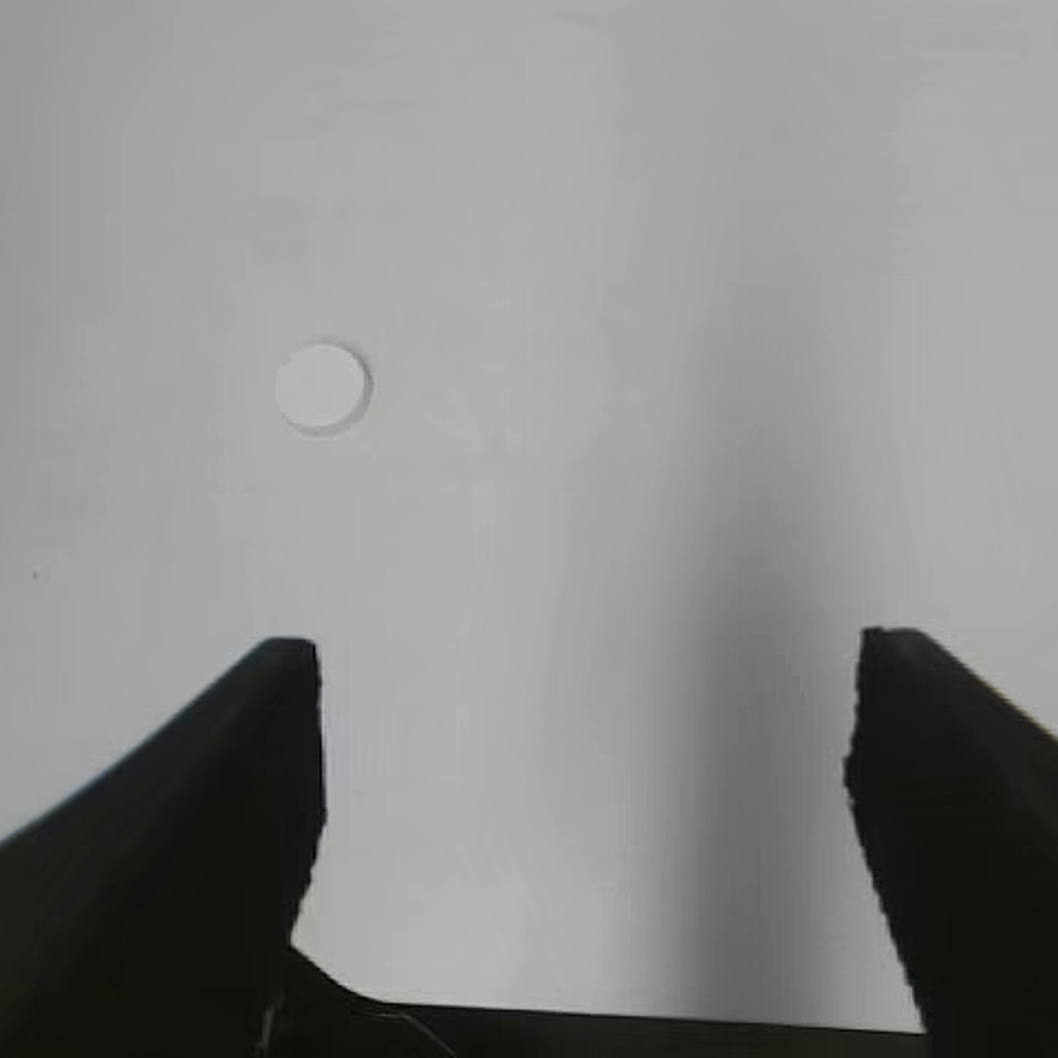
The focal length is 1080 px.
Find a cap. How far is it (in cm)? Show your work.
Location: (322, 389)
Edge pixels: (288, 423), (358, 353)
Size in pixels = √((358 - 288)² + (423 - 353)²) = 99 px
Real size ≈ 4.3 cm
Distance = focal length · real size / size in pixels = 1080 · 4.3 / 99 = 46.9 cm
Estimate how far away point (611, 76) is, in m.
0.520
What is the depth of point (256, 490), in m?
0.463
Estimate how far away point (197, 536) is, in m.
0.458
